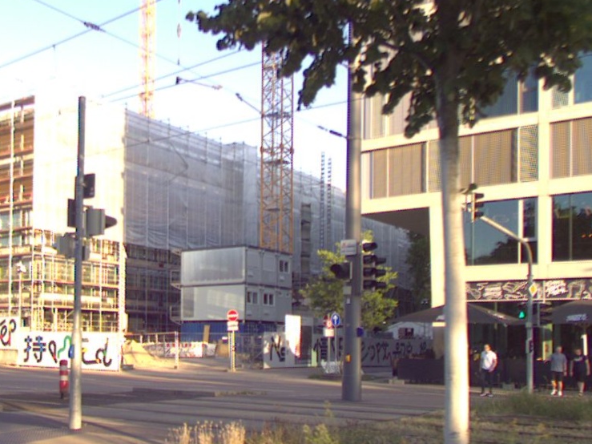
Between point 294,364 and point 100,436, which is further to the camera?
point 294,364

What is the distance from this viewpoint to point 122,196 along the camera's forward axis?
228 feet

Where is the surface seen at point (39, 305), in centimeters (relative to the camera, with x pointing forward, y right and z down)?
(6148, -2042, 630)

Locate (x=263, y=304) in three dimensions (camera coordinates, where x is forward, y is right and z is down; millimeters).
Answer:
(63603, -2576, 6304)

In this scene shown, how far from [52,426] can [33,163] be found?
174 feet

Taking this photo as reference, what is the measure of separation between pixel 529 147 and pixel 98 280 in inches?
1573

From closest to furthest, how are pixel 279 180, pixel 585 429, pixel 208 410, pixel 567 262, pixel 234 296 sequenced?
pixel 585 429
pixel 208 410
pixel 567 262
pixel 234 296
pixel 279 180

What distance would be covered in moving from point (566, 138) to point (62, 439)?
3386cm

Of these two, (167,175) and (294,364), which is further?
(167,175)

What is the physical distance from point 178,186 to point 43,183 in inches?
703

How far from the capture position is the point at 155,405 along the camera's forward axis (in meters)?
15.8

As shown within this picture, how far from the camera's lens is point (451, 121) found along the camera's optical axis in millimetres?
5957

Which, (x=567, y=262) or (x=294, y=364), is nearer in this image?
(x=567, y=262)

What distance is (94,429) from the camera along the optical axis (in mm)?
10513

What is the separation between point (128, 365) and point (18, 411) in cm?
3438

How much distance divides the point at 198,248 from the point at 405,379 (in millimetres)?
46360

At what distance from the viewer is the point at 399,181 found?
1689 inches

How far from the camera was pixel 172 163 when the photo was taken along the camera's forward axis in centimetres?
7614

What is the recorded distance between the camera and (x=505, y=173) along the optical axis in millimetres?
40590

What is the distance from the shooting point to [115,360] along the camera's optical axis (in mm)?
41923

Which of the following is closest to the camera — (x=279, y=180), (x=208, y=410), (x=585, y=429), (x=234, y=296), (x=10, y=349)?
(x=585, y=429)

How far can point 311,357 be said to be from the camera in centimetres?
5062

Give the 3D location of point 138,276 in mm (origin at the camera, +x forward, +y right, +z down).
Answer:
(73158, -14547, 4714)
